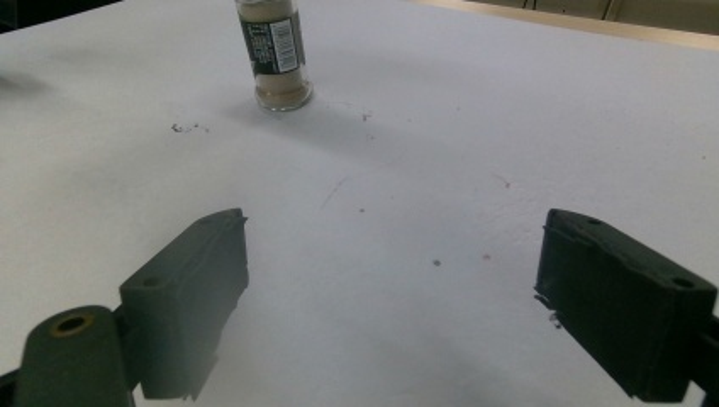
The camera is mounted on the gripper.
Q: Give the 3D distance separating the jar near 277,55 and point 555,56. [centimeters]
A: 22.1 cm
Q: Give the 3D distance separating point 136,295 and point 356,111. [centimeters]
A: 21.2 cm
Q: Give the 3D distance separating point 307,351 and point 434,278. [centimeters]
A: 5.9 cm
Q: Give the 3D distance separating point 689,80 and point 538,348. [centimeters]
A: 24.9 cm
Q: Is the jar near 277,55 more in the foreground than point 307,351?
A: No
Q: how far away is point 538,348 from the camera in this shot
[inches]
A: 5.1 in
